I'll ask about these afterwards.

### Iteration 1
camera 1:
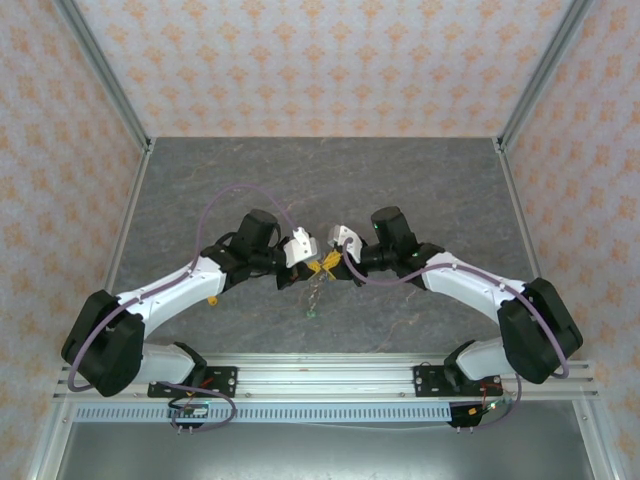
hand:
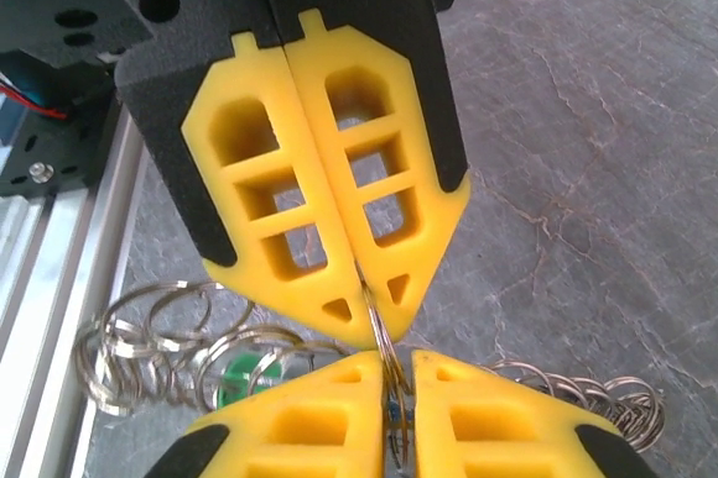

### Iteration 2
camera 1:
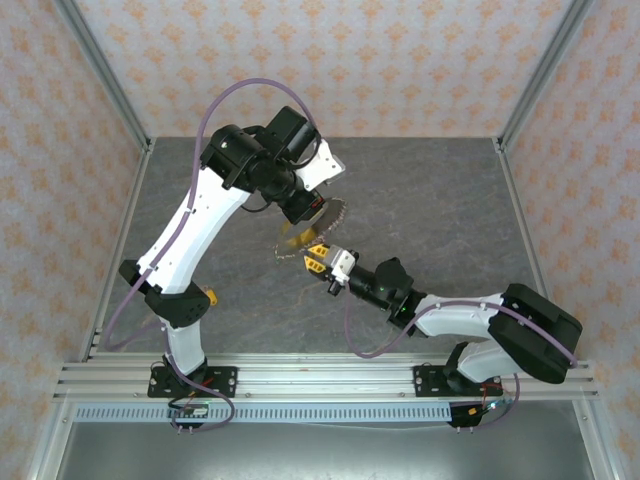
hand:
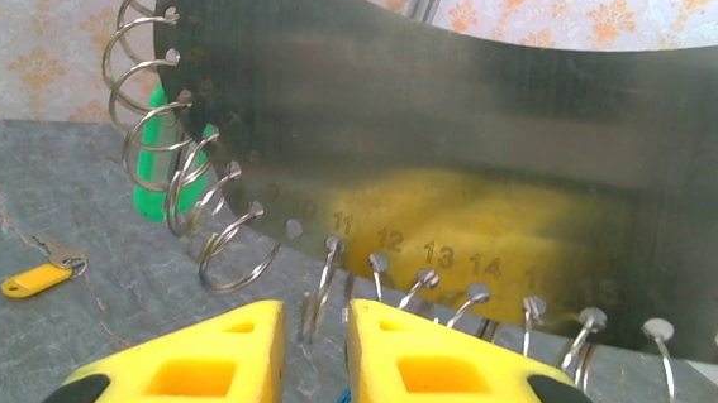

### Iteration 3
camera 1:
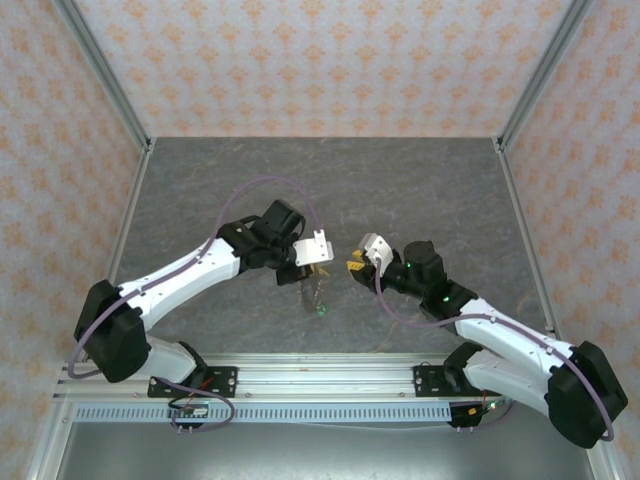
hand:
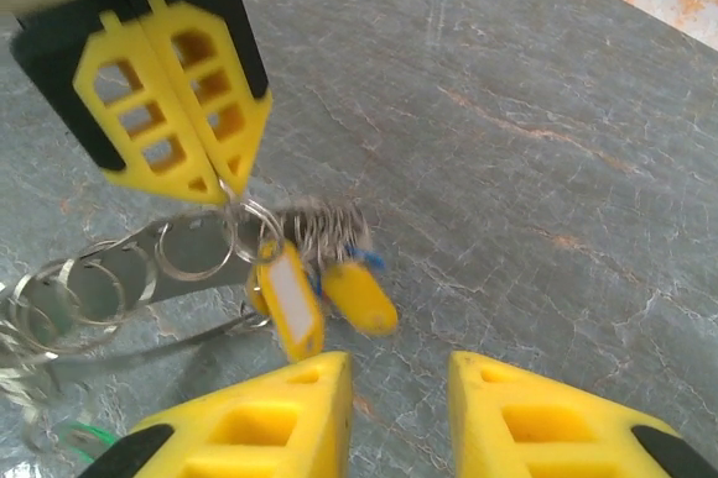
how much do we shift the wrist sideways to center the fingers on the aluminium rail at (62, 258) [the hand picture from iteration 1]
left by 20.9 cm
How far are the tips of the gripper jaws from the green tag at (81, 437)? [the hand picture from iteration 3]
21.3 cm
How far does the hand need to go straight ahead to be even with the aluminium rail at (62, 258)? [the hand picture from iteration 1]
17.9 cm
